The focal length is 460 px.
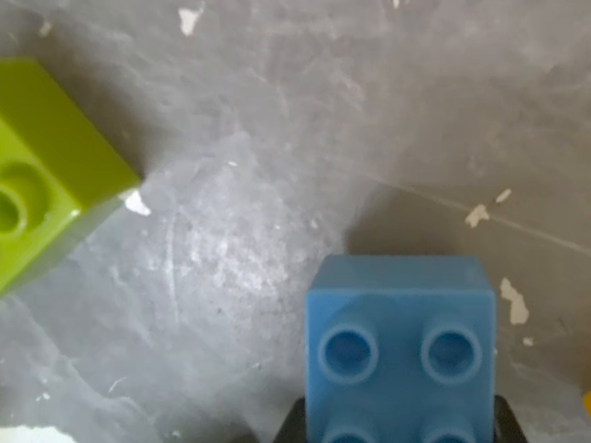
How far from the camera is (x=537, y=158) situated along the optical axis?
90 mm

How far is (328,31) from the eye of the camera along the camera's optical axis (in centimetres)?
9.2

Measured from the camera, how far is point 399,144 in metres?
0.096

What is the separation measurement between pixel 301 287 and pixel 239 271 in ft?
0.048

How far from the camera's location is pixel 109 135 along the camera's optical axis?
4.28 inches

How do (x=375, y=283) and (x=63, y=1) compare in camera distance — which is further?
(x=63, y=1)

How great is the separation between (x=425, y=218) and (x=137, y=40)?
7.1 cm

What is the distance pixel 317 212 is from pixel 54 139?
0.170 feet

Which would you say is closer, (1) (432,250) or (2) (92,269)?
(1) (432,250)

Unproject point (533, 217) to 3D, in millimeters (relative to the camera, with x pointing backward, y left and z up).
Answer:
(-94, -53, 0)

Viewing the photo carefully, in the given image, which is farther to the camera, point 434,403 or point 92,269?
point 92,269

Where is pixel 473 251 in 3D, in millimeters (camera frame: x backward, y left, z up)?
(-99, -40, -6)

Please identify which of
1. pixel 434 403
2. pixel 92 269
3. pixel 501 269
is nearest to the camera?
pixel 434 403

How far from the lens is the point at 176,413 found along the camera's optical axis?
129 millimetres

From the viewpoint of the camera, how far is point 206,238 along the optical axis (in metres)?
0.112

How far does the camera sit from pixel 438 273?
84mm

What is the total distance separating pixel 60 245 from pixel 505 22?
0.098 m

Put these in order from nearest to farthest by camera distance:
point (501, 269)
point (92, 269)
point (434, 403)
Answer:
point (434, 403)
point (501, 269)
point (92, 269)

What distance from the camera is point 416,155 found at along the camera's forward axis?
3.75 inches

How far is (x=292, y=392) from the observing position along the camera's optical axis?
120 mm

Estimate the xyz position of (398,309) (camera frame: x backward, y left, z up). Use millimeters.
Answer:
(-78, -18, -14)

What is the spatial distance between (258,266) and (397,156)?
1.58 inches

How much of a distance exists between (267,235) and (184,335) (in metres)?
0.032
